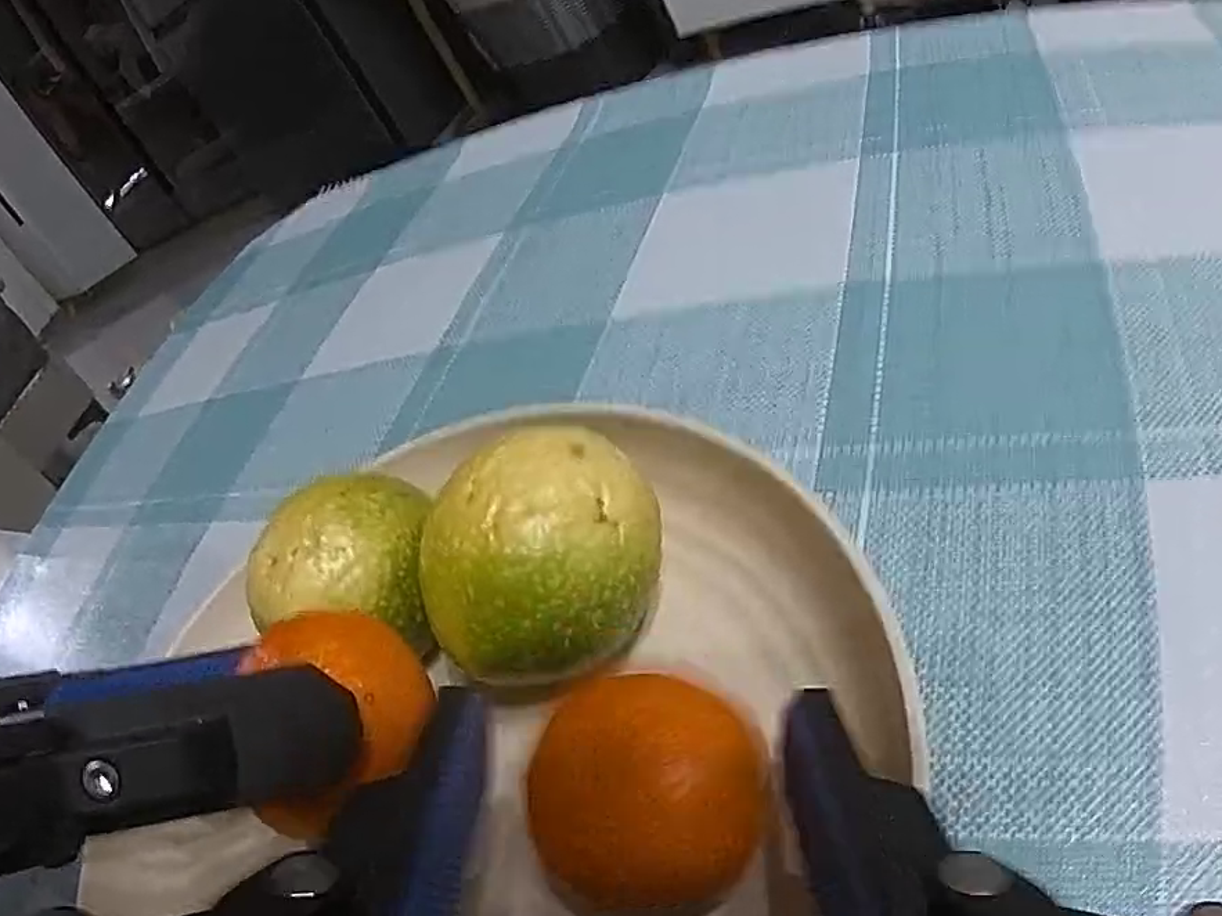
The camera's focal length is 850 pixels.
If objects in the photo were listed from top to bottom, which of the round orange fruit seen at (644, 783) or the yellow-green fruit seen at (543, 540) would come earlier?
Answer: the yellow-green fruit
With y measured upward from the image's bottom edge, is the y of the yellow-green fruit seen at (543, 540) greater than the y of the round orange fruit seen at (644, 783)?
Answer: yes
